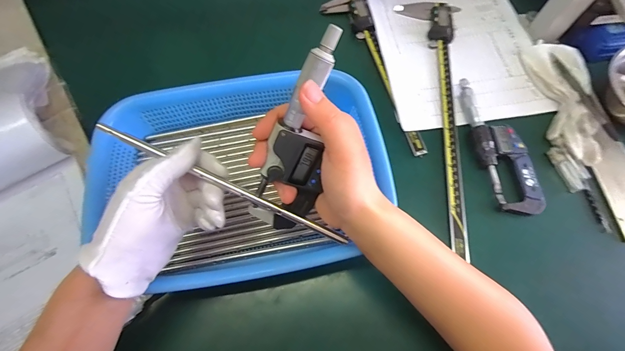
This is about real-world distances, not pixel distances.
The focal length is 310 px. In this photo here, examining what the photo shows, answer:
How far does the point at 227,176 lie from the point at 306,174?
0.069 metres

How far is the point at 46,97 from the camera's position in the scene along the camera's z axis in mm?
385

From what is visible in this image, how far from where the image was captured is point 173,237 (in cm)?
25.1

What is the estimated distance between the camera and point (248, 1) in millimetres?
678

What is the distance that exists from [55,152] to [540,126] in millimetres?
579

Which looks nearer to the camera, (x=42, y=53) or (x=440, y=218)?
(x=440, y=218)

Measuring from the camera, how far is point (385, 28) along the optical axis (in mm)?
448

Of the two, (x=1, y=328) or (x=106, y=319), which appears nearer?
(x=106, y=319)

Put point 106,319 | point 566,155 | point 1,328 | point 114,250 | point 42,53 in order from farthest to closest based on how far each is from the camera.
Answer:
point 42,53, point 566,155, point 1,328, point 106,319, point 114,250

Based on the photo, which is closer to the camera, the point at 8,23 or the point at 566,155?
the point at 566,155

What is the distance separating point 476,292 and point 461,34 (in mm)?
368

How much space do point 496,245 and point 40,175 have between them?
1.729 feet

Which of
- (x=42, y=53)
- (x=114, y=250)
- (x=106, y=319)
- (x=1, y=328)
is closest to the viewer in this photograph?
(x=114, y=250)

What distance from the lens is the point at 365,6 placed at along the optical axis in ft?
1.502

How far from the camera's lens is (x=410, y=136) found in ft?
1.289

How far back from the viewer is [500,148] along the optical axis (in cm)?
36.9

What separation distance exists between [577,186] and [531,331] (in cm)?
21.4

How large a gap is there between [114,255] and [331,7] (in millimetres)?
434

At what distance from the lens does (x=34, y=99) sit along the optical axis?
13.25 inches

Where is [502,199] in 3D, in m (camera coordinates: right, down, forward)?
(0.215, 0.028, 0.352)

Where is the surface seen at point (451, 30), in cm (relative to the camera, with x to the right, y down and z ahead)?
(19.4, -20.3, 43.4)

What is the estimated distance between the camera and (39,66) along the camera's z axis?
38.3 cm

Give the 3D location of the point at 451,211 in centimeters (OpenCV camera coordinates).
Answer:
(15.9, 4.1, 35.4)
